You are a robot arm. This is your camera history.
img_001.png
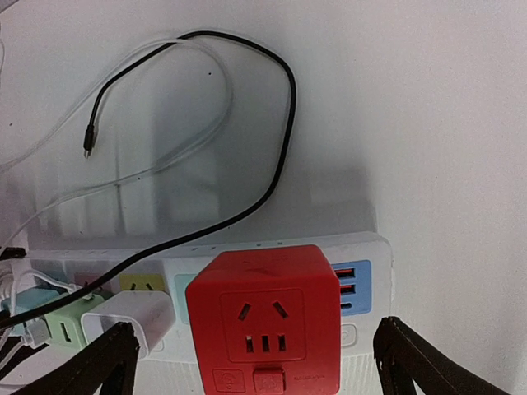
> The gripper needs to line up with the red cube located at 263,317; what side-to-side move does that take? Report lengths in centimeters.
0.3 right
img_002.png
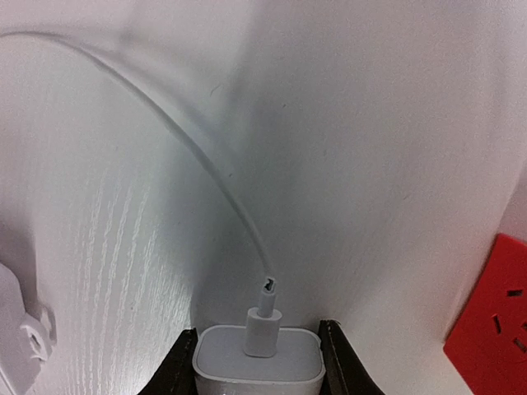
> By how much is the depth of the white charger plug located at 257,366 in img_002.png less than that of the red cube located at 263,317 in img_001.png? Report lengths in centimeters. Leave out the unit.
2.6
